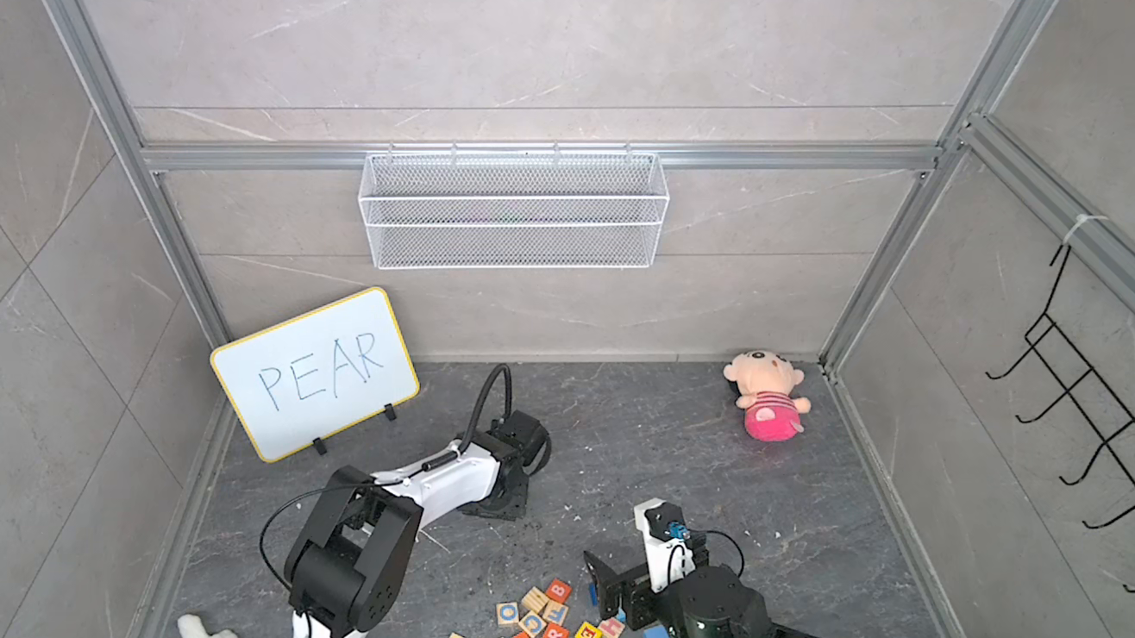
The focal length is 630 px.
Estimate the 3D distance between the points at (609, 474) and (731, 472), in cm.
21.0
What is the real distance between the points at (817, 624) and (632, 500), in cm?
31.6
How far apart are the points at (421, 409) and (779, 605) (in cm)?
67.0
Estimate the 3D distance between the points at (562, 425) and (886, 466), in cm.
58.9
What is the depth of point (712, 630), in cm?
56.0
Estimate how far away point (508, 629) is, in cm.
89.5
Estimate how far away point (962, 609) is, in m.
0.96
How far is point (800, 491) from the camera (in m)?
1.05
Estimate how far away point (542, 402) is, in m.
1.18
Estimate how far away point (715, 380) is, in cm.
121.1
